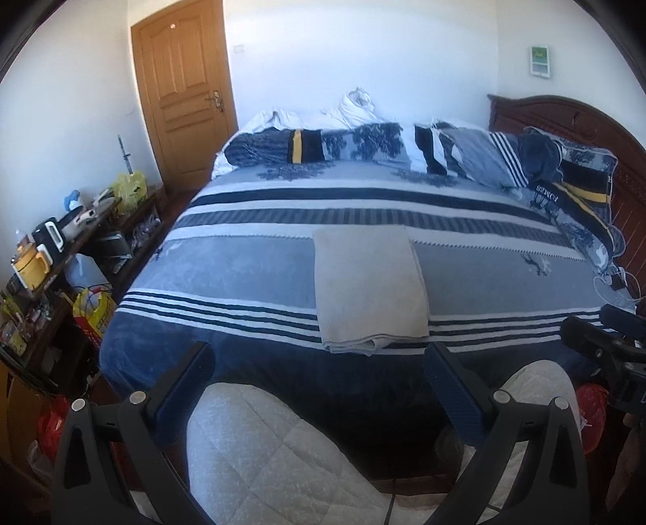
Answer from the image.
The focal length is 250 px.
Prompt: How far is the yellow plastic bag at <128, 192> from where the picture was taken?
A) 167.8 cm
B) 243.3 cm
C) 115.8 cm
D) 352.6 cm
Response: C

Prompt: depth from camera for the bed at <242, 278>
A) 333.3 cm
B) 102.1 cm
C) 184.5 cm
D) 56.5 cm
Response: D

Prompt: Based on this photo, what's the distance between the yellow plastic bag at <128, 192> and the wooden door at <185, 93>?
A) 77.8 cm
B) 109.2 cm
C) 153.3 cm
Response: B

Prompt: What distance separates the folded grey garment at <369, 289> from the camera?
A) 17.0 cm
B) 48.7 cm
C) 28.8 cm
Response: B

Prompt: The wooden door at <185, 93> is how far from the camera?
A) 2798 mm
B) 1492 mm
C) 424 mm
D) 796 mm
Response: B

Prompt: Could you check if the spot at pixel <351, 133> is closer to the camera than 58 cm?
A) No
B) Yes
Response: A

